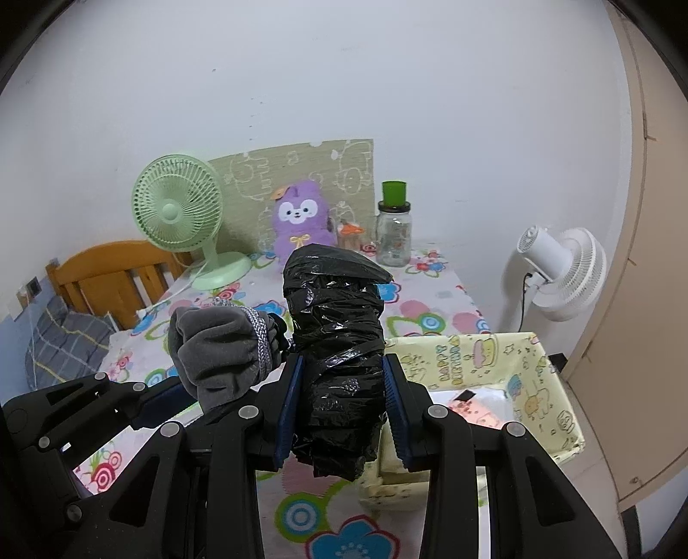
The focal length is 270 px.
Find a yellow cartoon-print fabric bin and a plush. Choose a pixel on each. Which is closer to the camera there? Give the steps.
Yellow cartoon-print fabric bin: at (514, 363), depth ~ 26.2 cm
Plush: at (302, 210), depth ~ 58.4 cm
Depths: 26.2 < 58.4
Closer: yellow cartoon-print fabric bin
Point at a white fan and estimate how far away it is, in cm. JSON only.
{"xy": [555, 261], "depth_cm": 53.2}
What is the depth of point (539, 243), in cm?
53.1
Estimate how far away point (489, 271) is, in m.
0.768
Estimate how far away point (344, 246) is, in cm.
64.1
